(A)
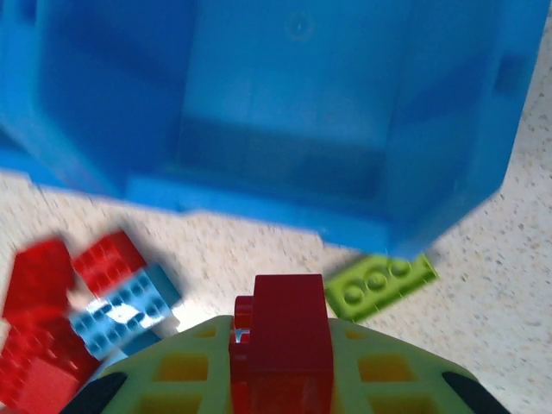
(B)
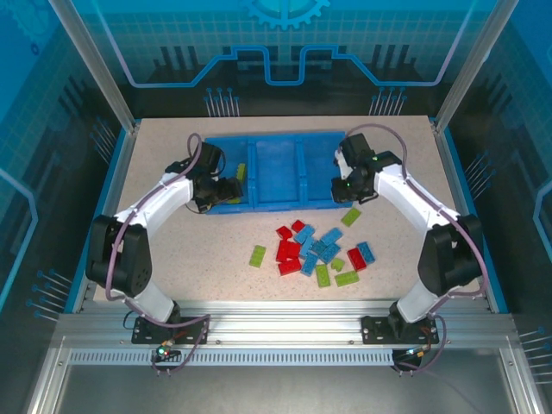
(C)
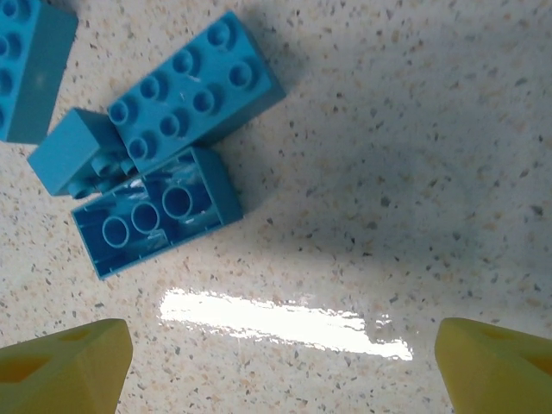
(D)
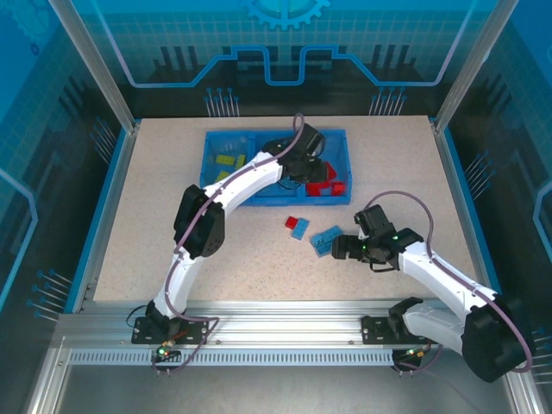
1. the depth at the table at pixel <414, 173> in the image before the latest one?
125 mm
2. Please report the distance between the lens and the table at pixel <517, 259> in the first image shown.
200 mm
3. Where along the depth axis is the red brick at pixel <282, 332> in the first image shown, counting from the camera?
74 mm
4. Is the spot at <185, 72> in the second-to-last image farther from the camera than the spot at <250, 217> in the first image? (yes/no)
No
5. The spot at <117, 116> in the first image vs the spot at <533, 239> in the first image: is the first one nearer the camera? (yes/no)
Yes
